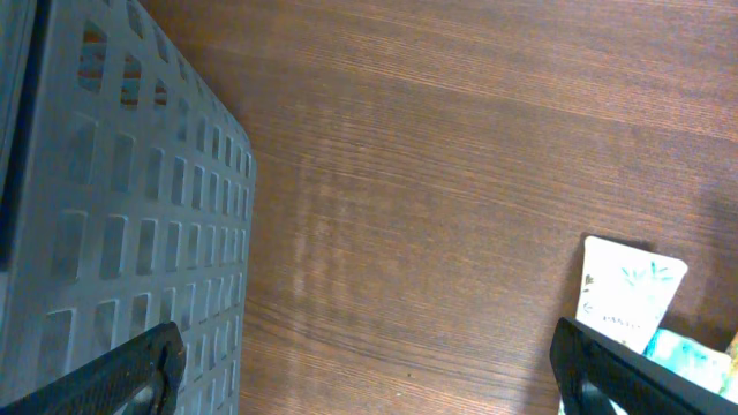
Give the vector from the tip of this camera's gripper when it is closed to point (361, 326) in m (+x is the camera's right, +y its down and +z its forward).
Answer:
(-0.008, 0.079, 0.261)

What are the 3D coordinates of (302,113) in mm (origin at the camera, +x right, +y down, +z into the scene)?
(-70, -98, 387)

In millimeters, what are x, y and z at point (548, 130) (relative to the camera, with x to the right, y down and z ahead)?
(172, -75, 360)

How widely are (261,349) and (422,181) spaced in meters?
0.227

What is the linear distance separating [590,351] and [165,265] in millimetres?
199

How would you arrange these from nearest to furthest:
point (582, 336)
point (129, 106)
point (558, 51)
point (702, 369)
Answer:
point (582, 336)
point (129, 106)
point (702, 369)
point (558, 51)

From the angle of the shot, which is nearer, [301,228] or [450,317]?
[450,317]

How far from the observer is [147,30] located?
177 mm

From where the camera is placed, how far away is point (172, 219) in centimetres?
20.7

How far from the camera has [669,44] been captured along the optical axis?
0.358 meters

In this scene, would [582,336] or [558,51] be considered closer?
[582,336]

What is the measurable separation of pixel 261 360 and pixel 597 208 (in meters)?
0.352

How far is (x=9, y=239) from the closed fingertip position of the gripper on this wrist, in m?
0.109

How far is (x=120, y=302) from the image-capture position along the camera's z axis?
0.162 m

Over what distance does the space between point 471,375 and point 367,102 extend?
11.07 inches

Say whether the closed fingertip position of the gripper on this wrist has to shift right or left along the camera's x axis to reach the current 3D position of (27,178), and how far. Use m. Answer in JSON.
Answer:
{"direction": "left", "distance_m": 0.102}

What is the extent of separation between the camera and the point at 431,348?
13.69 inches

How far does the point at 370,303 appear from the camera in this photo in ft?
1.174

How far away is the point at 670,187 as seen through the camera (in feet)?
1.127

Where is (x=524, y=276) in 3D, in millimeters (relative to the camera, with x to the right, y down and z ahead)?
(142, 63, 347)

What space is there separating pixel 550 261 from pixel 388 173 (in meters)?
0.173

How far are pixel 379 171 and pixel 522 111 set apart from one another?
152 mm

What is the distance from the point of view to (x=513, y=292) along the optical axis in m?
0.347

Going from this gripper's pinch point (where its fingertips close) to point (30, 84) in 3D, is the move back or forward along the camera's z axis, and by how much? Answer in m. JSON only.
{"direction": "forward", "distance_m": 0.018}

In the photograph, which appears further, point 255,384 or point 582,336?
point 255,384

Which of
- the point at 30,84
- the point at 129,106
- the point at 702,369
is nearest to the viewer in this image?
the point at 30,84

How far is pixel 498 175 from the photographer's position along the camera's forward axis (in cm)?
36.0
